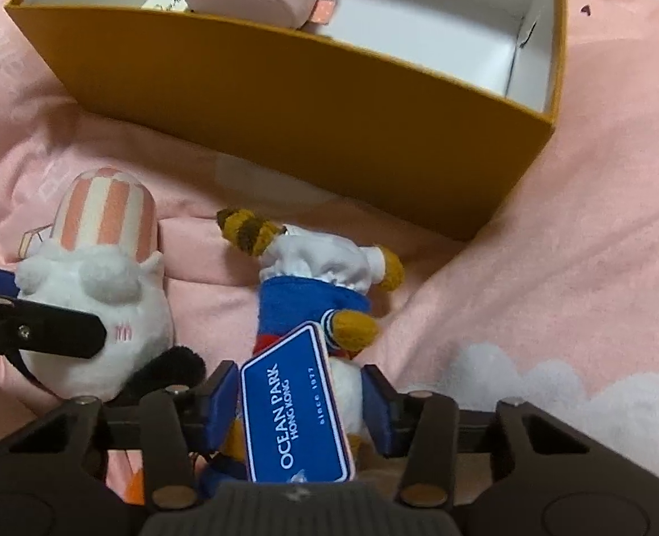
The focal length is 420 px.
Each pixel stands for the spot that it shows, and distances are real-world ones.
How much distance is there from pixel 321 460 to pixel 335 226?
5.84 inches

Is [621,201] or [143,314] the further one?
[143,314]

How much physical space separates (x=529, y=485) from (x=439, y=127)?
12.9cm

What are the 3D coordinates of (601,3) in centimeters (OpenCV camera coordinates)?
(27.1, -25.6, 29.2)

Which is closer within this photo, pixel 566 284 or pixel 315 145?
pixel 566 284

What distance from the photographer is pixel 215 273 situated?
0.210 m

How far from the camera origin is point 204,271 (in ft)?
0.693

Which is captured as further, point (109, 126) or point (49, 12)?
point (109, 126)

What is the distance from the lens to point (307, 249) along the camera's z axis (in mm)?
170

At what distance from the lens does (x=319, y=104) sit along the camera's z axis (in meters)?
0.169

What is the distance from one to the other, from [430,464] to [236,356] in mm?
140

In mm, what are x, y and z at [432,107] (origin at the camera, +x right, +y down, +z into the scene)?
(38, -57, 143)

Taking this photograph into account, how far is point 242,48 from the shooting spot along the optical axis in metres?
0.150

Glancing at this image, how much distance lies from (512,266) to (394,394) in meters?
0.084

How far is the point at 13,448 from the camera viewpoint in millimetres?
57

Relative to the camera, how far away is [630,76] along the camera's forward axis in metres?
0.170

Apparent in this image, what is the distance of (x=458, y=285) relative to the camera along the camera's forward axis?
182 mm

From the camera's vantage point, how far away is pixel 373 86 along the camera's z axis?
0.145 m

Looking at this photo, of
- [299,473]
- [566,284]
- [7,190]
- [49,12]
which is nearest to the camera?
[299,473]

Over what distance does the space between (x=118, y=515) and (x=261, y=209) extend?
0.202 m

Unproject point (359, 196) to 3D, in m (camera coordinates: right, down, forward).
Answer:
(0.016, -0.040, 0.233)

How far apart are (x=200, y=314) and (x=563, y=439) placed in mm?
170

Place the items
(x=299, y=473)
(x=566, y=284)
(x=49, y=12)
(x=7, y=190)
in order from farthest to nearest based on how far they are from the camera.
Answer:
(x=7, y=190), (x=49, y=12), (x=566, y=284), (x=299, y=473)
